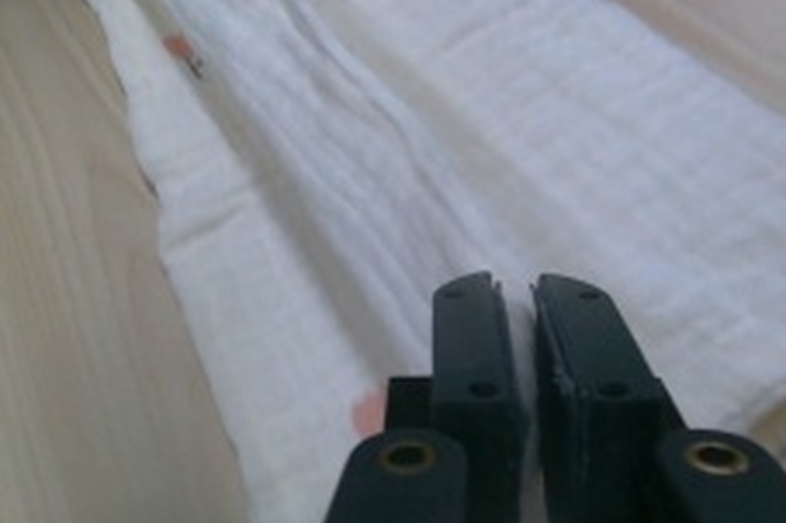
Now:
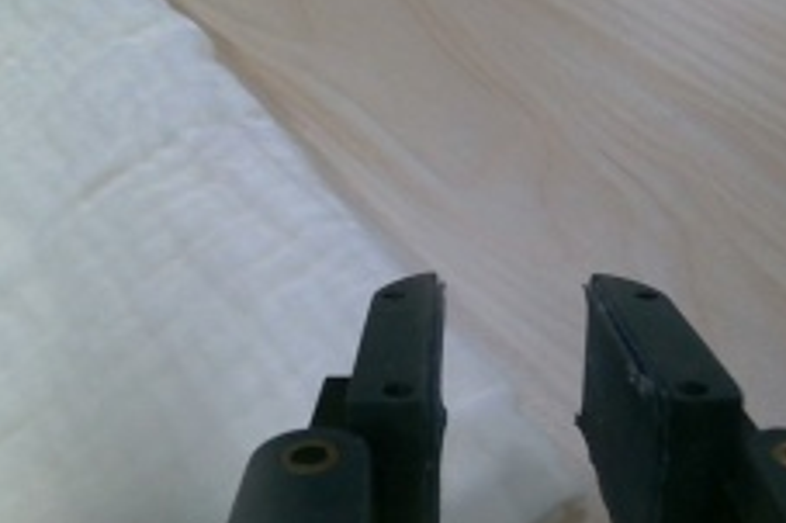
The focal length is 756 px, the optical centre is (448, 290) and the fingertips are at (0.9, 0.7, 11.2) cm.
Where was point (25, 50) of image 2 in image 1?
out of view
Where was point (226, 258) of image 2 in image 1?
[602, 88]
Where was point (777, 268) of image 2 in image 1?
out of view
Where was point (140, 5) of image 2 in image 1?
out of view
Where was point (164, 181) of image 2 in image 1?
[524, 34]
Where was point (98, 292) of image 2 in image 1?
[477, 118]
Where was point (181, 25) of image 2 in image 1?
out of view
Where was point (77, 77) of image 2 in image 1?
out of view
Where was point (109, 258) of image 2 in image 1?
[482, 93]
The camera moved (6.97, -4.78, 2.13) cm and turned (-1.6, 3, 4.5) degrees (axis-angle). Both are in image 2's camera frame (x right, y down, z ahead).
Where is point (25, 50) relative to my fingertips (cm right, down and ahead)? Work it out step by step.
Match in image 1: out of view, so can't triangulate
Estimated depth: about 21.0 cm
Right of the camera: about -11.9 cm
Down from the camera: about -6.7 cm
From the fingertips = (right, down, depth) - fingertips = (-11.9, -6.7, 21.0) - (0.9, 0.7, 11.2) = (-12.8, -7.4, 9.8) cm
Between the fingers? no
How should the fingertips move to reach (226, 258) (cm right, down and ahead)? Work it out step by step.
Match in image 1: (602, 88)
Lens distortion: small
Without the rotation = (602, 88) rotated by (1.6, -3, -4.5) degrees = (545, 57)
Disparity in x = 545 - 226 = 319 px
Pixels from centre = 545 - 448 = 97 px
Depth = (focal length * move right - pixels from centre * move ahead) / disparity = (756 * 6.97 - 97 * 2.13) / 319 = (5269.32 - 206.61) / 319 = 5062.71 / 319 = 15.9 cm
Right of the camera = (x - centre x) * depth / focal length = (226 - 448) * 15.9 / 756 = -4.7 cm
Down from the camera = (y - centre y) * depth / focal length = (258 - 290) * 15.9 / 756 = -0.7 cm
From the fingertips = (right, down, depth) - fingertips = (-4.7, -0.7, 15.9) - (0.9, 0.7, 11.2) = (-5.6, -1.4, 4.7) cm
Between the fingers? no
